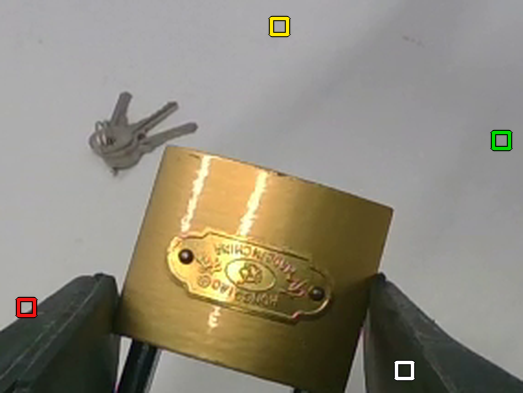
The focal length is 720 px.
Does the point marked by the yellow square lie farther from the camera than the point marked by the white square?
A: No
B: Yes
B
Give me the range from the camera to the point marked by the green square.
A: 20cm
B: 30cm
B
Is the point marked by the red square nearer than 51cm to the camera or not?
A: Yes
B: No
A
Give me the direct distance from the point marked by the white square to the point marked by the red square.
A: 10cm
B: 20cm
B
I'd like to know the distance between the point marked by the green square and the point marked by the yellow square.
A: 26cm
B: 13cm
B
